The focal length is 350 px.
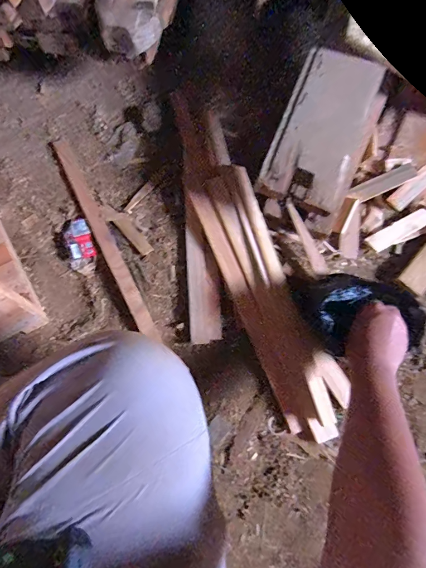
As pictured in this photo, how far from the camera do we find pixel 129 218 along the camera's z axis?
70.1cm

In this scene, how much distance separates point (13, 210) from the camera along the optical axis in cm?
69.0

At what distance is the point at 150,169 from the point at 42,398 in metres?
0.52

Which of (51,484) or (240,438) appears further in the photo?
(240,438)

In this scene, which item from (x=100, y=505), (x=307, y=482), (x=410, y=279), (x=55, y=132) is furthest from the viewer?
(x=55, y=132)

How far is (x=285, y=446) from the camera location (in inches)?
22.11

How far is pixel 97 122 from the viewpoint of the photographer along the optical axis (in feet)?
2.51

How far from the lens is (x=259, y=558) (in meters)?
0.51

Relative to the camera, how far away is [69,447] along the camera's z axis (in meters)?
0.33

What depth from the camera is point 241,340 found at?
0.62 meters

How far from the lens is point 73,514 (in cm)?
31.7

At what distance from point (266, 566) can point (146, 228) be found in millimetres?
595

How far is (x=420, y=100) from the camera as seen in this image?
28.25 inches

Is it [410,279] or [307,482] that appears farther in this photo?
[410,279]

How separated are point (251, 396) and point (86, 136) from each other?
2.097ft

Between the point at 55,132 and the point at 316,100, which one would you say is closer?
the point at 316,100

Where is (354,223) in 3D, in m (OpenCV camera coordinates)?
(0.283, -0.121, 0.694)

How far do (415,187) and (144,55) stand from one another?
588 mm

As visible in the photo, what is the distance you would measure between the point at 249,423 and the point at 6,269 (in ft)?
1.63

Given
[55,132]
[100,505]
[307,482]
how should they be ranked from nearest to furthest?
[100,505]
[307,482]
[55,132]

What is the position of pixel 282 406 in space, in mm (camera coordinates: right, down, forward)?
(117, 205, 579)

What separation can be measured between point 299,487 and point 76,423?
0.39 metres

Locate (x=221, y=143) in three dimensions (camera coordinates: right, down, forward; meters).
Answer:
(0.018, -0.306, 0.755)
